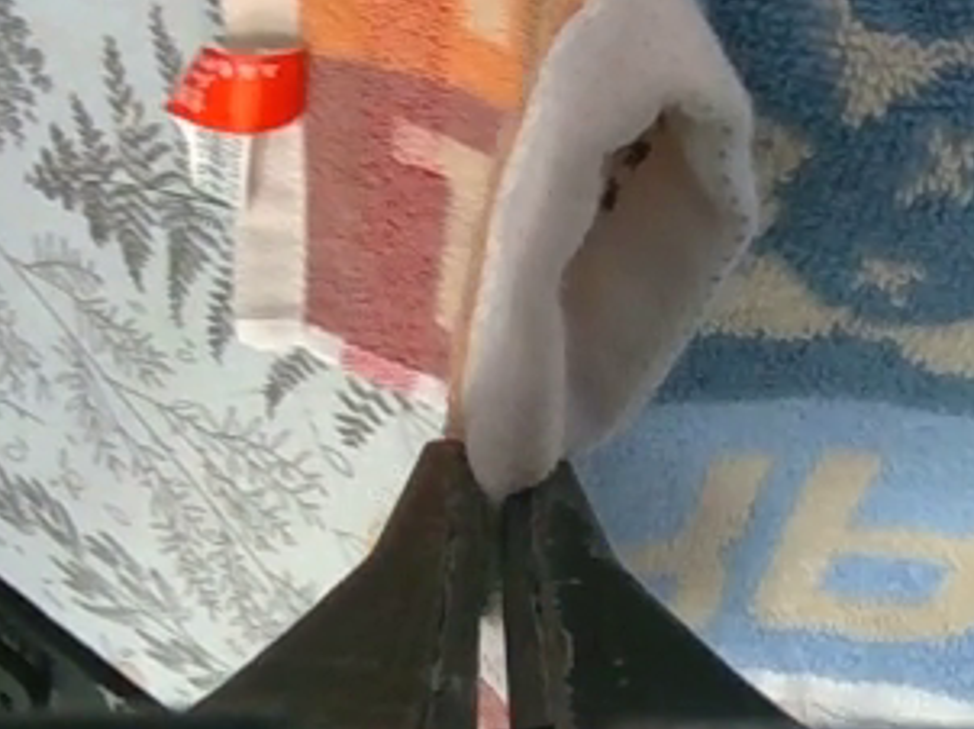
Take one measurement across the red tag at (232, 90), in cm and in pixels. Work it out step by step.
Actual size ~ 2.5 cm
Opposite edges: (175, 90), (304, 90)
Size in pixels = 304 - 175 = 129 px
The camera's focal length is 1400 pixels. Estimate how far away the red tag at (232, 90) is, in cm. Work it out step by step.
Distance = focal length * actual size / size in pixels = 1400 * 2.5 / 129 = 27.1 cm
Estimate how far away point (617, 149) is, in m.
0.118
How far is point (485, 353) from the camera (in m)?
0.123
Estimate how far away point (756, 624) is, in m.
0.185
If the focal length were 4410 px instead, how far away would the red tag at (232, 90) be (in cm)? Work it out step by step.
Distance = focal length * actual size / size in pixels = 4410 * 2.5 / 129 = 85.5 cm
